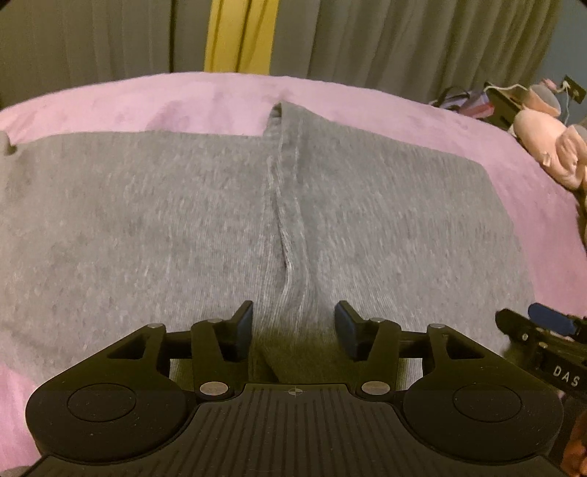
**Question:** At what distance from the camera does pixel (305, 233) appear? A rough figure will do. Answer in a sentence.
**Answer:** I'd say 18 centimeters.

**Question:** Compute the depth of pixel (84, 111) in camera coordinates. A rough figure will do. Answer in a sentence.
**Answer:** It's roughly 28 centimeters from the lens.

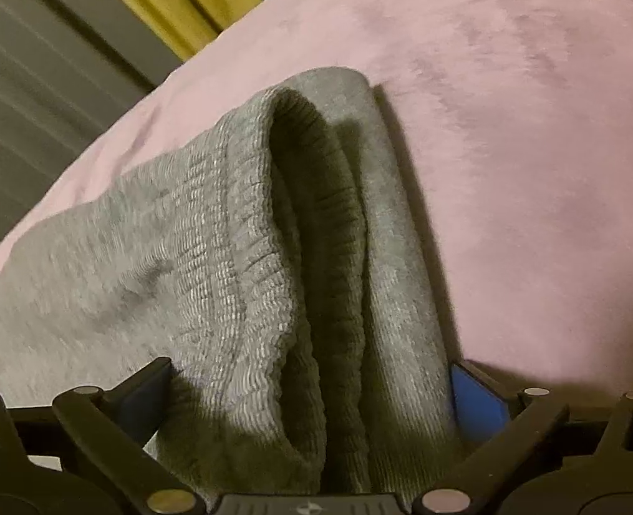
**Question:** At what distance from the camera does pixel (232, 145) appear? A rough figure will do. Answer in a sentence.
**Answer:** I'd say 15 centimeters.

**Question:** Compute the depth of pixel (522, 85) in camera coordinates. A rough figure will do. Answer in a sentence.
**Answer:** It's roughly 19 centimeters from the lens.

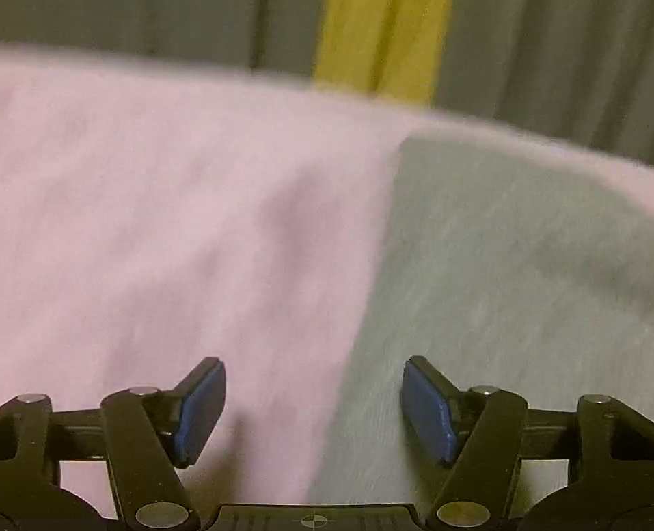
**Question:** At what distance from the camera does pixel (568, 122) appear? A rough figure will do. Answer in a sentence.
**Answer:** I'd say 112 centimeters.

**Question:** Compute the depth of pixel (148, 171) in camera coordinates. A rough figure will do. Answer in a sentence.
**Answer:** It's roughly 36 centimeters from the lens.

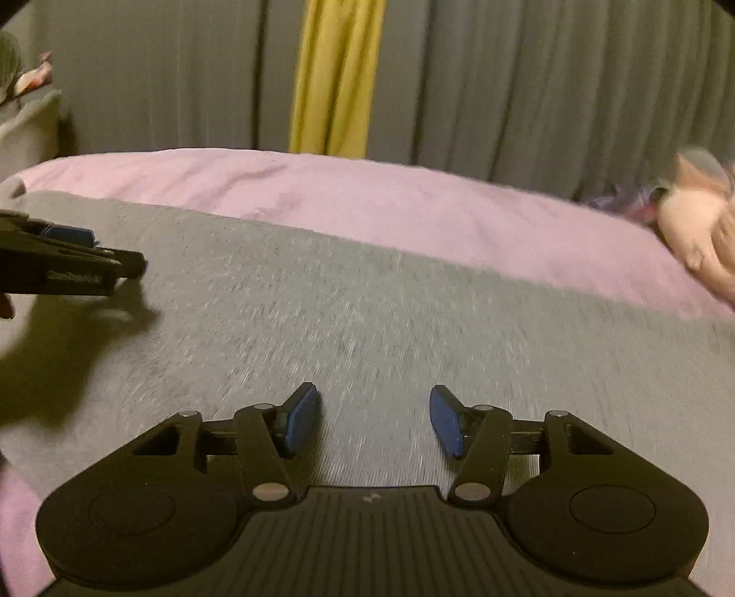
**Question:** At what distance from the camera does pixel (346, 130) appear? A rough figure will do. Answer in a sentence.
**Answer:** I'd say 105 centimeters.

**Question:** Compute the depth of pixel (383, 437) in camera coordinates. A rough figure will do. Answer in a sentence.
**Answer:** It's roughly 15 centimeters from the lens.

